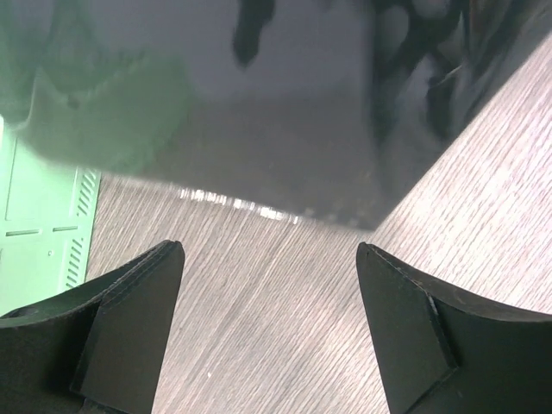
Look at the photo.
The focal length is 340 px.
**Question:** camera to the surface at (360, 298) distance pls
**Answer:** 242 millimeters.

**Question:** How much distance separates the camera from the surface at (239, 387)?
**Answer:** 267 millimeters.

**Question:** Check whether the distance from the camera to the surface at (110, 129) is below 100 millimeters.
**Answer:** No.

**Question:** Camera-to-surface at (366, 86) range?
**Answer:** 228 millimeters.

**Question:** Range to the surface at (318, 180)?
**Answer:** 241 millimeters.

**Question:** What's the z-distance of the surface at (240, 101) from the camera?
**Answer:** 248 millimeters.

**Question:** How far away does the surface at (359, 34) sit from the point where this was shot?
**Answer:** 223 millimeters.

